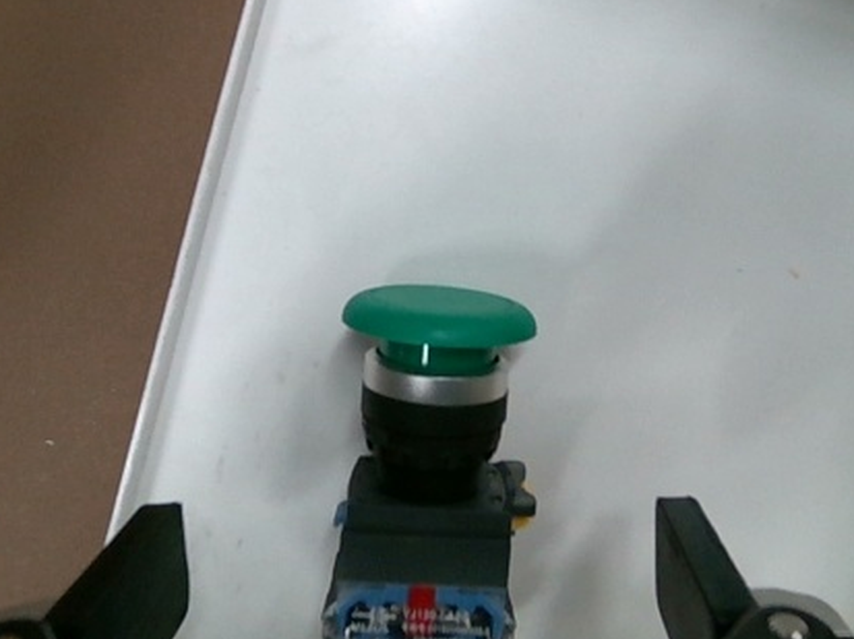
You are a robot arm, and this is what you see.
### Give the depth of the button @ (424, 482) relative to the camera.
15.2 cm

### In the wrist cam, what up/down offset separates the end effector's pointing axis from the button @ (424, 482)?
1.2 cm up

